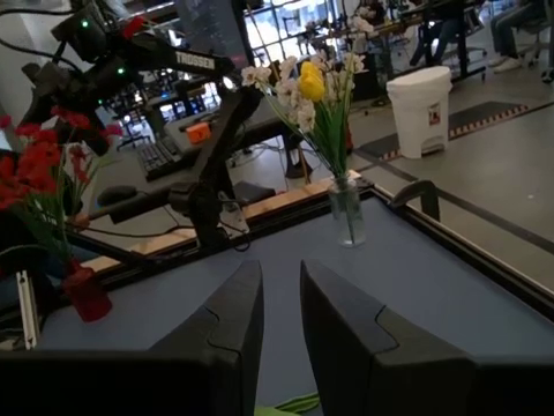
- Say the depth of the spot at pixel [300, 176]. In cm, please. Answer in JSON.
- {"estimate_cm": 323.4}
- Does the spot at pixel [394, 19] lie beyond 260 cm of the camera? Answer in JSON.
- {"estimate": true}
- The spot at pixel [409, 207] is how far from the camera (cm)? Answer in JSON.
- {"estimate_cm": 73.9}
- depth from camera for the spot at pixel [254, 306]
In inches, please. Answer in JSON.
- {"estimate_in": 3.0}
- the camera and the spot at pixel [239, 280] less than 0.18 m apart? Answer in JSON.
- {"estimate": true}
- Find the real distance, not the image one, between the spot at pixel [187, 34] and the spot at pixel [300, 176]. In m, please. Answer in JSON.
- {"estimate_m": 1.938}
